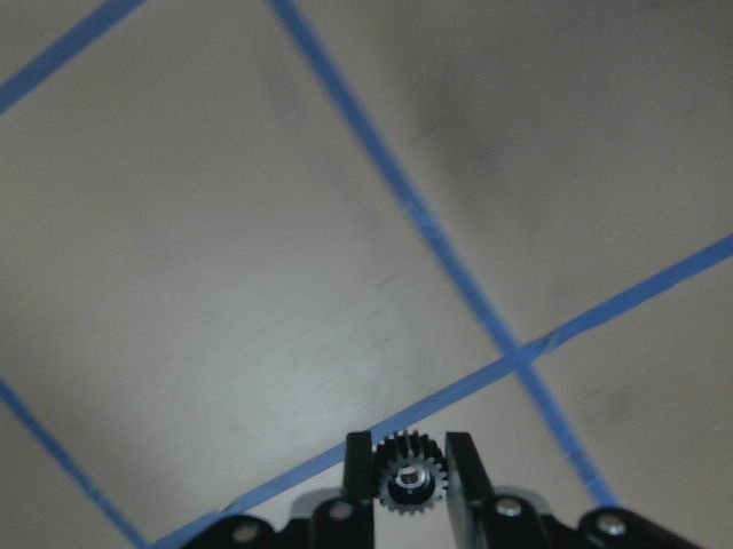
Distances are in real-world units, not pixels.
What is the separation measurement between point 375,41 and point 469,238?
0.326 ft

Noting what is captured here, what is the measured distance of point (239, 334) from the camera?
0.908 ft

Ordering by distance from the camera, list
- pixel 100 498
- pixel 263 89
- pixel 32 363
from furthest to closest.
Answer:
pixel 100 498, pixel 32 363, pixel 263 89

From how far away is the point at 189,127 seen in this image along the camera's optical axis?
9.84 inches

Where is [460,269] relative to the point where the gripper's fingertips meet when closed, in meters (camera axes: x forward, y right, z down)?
(0.101, 0.033, -0.060)

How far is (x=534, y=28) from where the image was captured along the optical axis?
0.757 feet

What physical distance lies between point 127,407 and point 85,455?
43 millimetres

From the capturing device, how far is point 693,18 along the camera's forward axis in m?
0.226

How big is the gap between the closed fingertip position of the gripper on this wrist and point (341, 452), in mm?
141

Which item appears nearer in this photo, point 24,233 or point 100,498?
point 24,233

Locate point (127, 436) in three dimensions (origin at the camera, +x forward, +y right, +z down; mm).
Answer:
(297, -135, 91)

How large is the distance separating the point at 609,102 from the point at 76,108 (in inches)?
9.68

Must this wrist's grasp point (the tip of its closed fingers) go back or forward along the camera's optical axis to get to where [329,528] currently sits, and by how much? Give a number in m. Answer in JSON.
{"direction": "back", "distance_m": 0.051}

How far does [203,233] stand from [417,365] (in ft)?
0.417

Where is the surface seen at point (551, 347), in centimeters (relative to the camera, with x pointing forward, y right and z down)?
(27.0, 9.2, 3.7)

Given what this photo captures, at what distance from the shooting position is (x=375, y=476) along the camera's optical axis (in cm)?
13.5

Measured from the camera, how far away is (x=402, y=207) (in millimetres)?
255

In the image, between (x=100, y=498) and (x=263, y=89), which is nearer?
(x=263, y=89)

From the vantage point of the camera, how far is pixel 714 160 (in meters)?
0.242

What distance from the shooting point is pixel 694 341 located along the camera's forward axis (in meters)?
0.265

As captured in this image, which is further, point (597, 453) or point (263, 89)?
point (597, 453)

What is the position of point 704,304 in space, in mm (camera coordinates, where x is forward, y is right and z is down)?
(260, 164, 15)

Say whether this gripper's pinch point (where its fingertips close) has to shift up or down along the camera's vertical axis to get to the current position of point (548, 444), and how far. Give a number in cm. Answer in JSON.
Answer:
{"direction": "down", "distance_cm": 3.3}

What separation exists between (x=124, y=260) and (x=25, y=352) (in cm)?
8.1

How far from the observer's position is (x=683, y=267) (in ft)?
0.838

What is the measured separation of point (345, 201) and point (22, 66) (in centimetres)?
16.3

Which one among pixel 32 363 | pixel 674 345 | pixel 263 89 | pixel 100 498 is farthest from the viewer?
pixel 100 498
